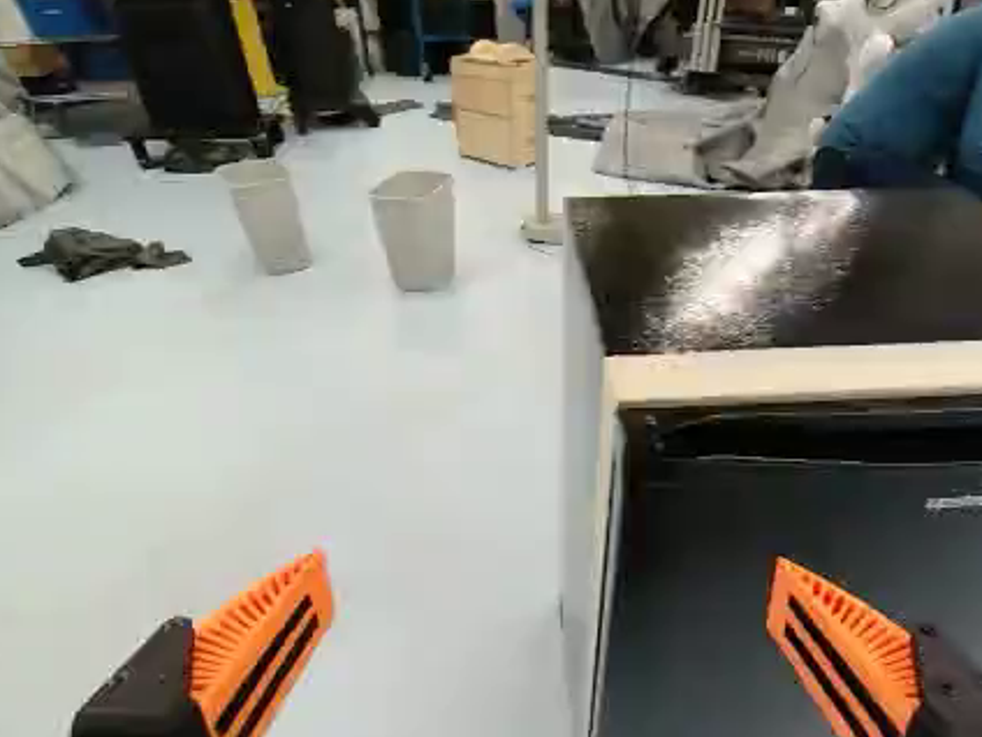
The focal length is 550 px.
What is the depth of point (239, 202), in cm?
209.9
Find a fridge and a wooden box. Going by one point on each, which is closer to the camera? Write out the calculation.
Fridge: pixel (721, 633), depth ≈ 44.3 cm
Wooden box: pixel (492, 105), depth ≈ 315.9 cm
Depths: 44.3 < 315.9
Answer: fridge
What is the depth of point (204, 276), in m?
2.301
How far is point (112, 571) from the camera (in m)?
1.168
